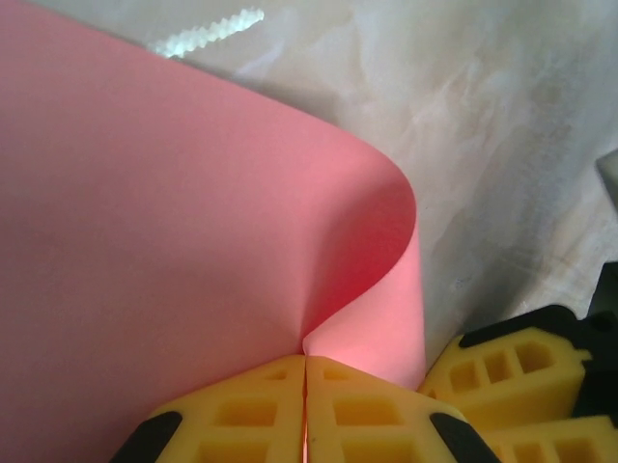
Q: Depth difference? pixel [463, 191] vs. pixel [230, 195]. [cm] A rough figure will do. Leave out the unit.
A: 5
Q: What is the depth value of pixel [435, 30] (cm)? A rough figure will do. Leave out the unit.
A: 8
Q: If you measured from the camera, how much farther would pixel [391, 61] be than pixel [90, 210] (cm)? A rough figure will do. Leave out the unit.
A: 3
